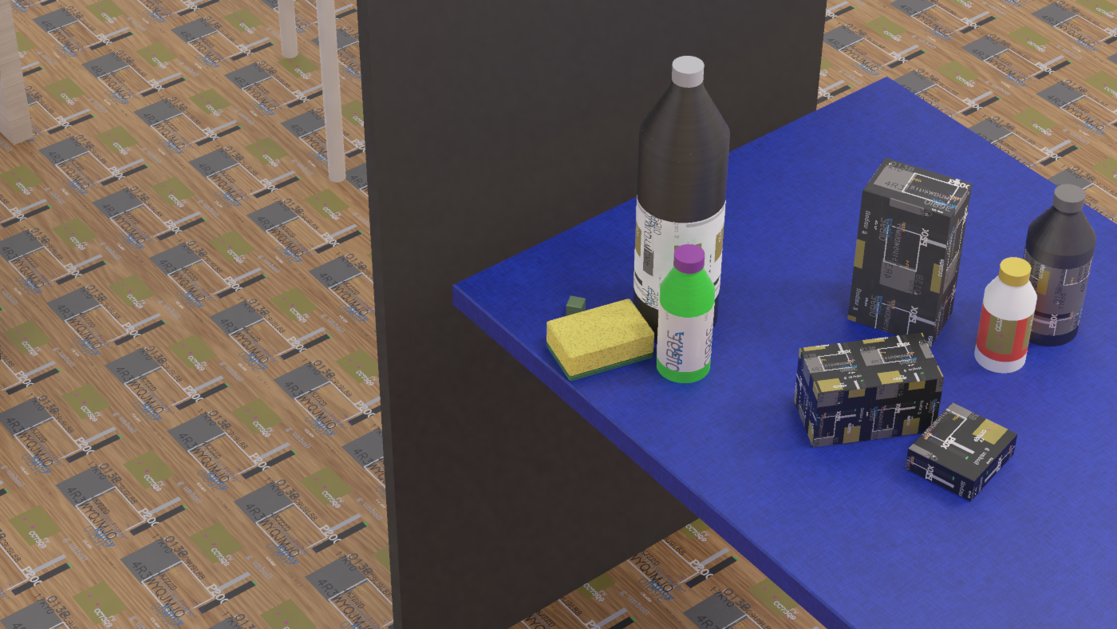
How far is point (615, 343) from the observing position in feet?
7.48

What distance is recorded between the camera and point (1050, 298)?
2292 millimetres

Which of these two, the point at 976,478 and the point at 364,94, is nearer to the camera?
the point at 976,478

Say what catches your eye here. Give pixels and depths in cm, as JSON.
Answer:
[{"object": "box", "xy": [867, 389], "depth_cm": 217.8}]

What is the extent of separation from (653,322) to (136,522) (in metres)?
1.13

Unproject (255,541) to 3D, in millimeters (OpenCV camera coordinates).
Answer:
(-418, 313, 3151)

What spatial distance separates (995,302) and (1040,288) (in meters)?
0.07

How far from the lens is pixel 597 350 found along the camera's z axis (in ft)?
7.46

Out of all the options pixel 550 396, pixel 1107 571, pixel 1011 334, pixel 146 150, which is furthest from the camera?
pixel 146 150

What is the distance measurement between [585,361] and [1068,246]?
1.610ft

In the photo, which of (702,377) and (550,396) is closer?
(702,377)

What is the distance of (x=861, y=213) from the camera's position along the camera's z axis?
227.1 centimetres

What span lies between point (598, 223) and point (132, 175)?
4.957ft

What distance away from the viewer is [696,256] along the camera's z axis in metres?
2.21

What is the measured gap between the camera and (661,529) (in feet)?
10.32

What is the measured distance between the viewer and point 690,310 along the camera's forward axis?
222.4cm

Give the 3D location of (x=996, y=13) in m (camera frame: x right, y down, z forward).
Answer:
(0.800, -0.549, 4.178)

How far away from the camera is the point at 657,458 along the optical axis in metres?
2.20
